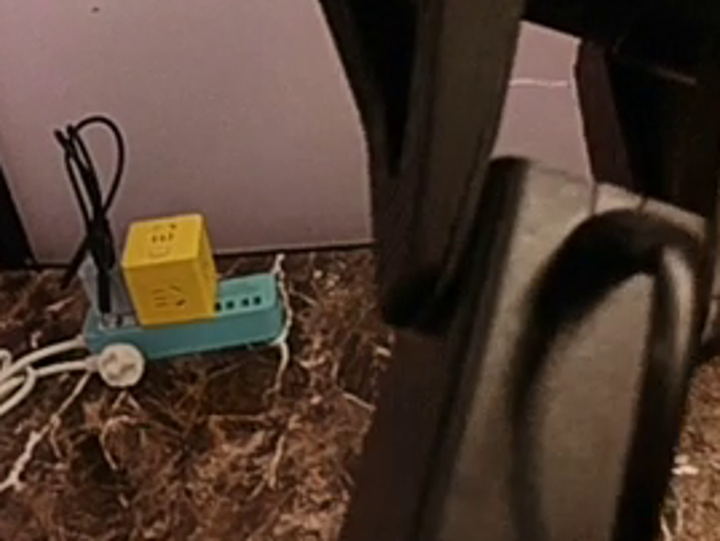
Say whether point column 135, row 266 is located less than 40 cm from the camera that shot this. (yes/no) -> no
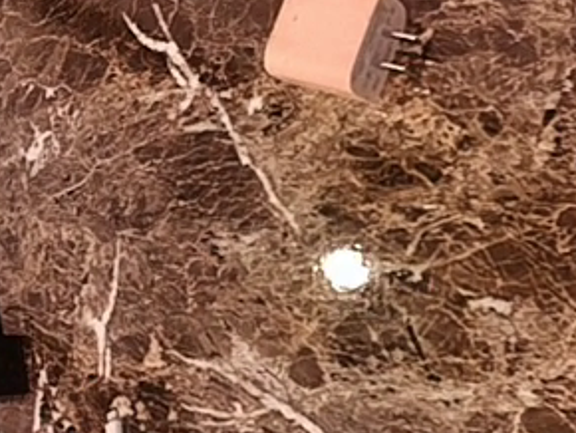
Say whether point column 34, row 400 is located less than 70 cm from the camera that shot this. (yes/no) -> yes
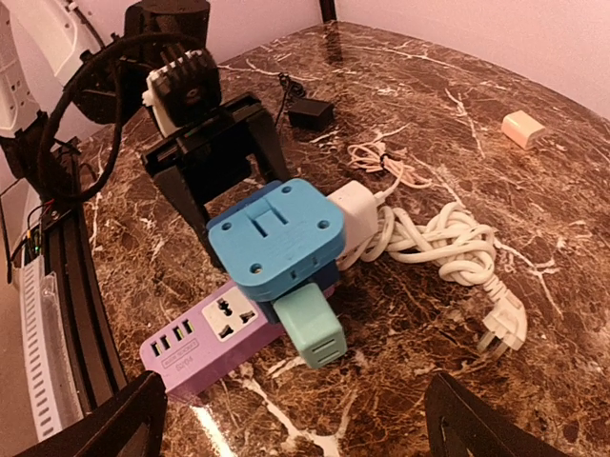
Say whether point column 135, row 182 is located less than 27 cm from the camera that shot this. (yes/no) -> no
